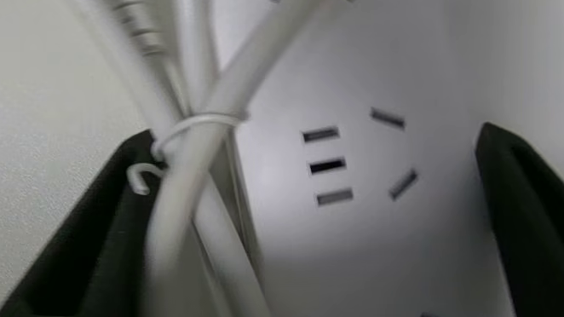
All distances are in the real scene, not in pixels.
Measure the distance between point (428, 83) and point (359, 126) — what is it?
19mm

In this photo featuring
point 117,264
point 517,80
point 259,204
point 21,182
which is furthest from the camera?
point 517,80

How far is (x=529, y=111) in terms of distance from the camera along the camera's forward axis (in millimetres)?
177

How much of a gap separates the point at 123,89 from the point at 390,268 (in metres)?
0.086

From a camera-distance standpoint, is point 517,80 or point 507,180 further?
point 517,80

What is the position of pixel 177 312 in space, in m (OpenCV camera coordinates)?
(-0.020, 0.029, 0.103)

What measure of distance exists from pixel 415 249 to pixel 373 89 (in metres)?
0.035

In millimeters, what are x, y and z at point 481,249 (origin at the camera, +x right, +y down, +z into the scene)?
(43, 20, 121)

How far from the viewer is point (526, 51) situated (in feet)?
0.593

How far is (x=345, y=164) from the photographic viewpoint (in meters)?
0.115

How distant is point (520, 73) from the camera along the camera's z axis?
179 millimetres

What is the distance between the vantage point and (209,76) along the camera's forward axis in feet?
0.365

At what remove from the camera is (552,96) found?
18.0 centimetres

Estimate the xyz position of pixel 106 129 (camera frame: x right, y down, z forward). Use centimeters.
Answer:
(-4.8, -0.8, 14.9)

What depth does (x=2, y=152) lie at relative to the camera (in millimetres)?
143

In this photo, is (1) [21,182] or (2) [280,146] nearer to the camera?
(2) [280,146]

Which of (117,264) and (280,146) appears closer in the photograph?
(117,264)

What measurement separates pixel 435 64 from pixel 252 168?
47 mm

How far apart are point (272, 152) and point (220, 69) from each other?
0.79 inches

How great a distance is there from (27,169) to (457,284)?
110 mm

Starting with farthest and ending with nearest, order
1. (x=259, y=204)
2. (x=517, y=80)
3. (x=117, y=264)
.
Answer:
(x=517, y=80)
(x=259, y=204)
(x=117, y=264)

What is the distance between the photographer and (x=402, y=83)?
12.0cm

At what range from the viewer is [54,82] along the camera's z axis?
5.84 inches
